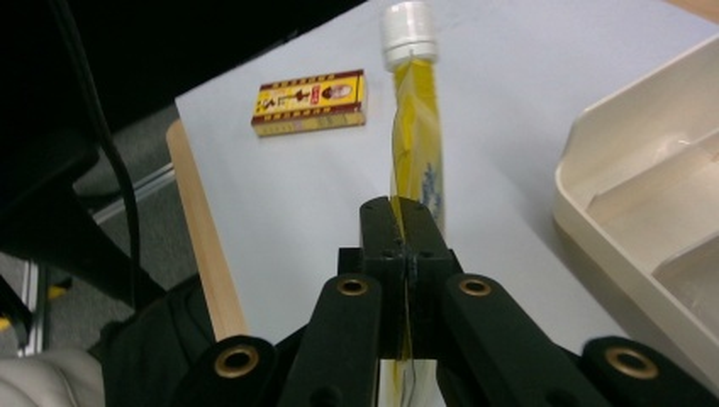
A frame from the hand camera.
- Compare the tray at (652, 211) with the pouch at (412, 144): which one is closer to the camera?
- The closer one is the pouch.
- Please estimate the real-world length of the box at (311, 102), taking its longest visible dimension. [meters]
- around 0.122 meters
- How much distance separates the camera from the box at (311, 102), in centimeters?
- Estimated at 38.0 centimeters.
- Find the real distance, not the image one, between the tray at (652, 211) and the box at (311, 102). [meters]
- Around 0.306 meters.
